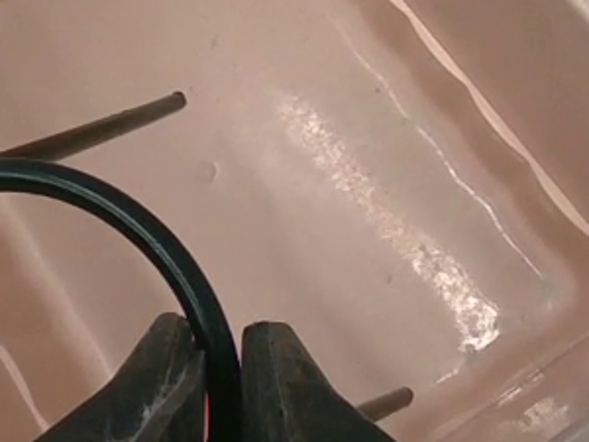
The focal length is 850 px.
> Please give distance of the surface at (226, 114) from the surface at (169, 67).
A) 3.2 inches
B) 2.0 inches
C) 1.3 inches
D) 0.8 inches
C)
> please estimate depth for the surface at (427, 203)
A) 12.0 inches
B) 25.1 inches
A)
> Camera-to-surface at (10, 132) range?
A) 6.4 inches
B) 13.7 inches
B)
